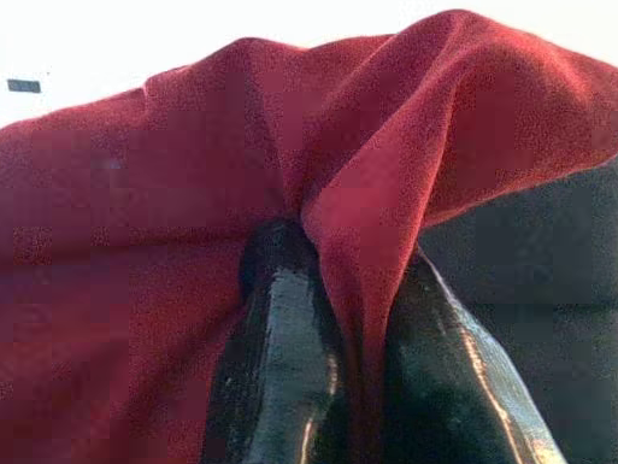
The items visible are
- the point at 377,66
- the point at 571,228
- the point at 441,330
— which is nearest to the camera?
the point at 441,330

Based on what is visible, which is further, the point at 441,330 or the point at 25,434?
the point at 25,434

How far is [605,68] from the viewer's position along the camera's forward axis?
0.265ft

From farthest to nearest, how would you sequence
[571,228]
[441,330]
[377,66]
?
[571,228] → [377,66] → [441,330]

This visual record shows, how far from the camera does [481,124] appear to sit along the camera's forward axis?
7.1 centimetres

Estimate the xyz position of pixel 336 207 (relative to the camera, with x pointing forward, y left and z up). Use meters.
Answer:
(0.067, -0.004, 0.003)

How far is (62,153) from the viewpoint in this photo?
8.9 centimetres

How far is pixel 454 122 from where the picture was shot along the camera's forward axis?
70 mm

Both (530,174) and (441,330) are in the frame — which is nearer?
(441,330)

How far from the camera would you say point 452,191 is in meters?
0.078

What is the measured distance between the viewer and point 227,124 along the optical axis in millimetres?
91

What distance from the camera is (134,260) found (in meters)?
0.098

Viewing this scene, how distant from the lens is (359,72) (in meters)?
0.080

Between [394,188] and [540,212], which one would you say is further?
[540,212]

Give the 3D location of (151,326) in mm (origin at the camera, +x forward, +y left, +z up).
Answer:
(89, 29, -17)

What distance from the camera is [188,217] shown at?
0.095 m

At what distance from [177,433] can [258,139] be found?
5.3 centimetres

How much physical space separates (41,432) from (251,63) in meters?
0.073

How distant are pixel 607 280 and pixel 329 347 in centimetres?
50.9

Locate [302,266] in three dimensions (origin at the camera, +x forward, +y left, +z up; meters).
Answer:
(0.067, 0.001, -0.005)

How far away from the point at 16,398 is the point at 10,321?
18 mm

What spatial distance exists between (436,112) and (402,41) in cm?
1.7

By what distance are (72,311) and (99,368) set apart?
0.047ft
